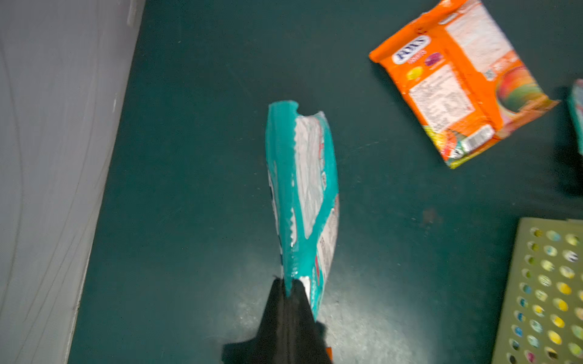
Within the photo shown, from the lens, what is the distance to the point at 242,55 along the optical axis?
263 millimetres

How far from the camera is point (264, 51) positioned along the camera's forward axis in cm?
26.2

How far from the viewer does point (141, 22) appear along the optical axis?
26.9 centimetres

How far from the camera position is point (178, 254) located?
0.26 meters

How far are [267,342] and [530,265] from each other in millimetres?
315

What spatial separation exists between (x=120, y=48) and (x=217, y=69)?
136mm

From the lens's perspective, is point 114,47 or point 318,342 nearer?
point 318,342

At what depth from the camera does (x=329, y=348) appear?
0.810ft

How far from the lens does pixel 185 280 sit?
0.842ft

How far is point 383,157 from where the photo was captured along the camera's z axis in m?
0.25

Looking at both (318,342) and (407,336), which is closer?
(318,342)

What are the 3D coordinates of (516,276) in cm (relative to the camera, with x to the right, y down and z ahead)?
(25.9, 10.7, 23.1)

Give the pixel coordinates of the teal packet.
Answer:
[299,195]

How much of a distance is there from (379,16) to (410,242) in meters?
0.27

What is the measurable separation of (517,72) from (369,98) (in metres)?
0.16

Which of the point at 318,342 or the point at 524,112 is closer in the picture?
the point at 318,342

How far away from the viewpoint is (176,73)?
265 millimetres

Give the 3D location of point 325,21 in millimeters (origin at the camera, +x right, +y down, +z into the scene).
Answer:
(48, -185, 260)
